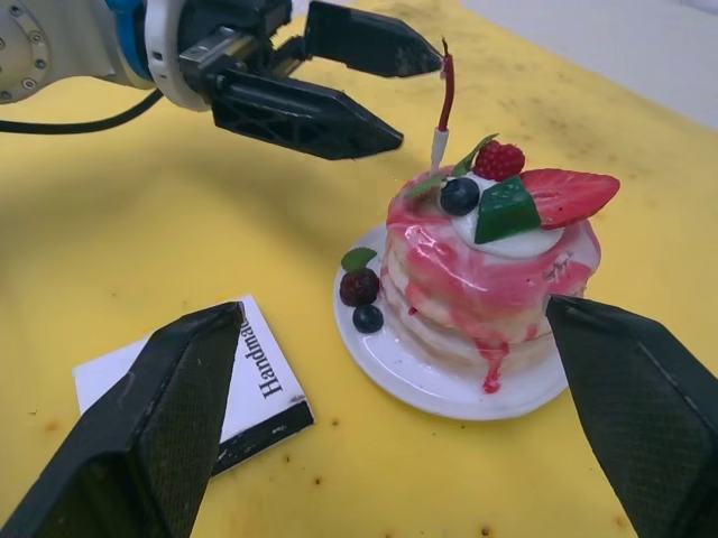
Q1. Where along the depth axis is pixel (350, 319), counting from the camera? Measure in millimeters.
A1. Looks like 204mm.

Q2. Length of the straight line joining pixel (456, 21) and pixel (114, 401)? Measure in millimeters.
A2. 487mm or so.

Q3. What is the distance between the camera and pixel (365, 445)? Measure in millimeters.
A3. Approximately 179mm.

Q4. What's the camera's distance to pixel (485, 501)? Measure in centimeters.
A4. Its depth is about 16.6cm.

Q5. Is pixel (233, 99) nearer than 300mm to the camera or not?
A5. Yes

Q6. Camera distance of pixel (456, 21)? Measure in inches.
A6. It's 17.5in away.

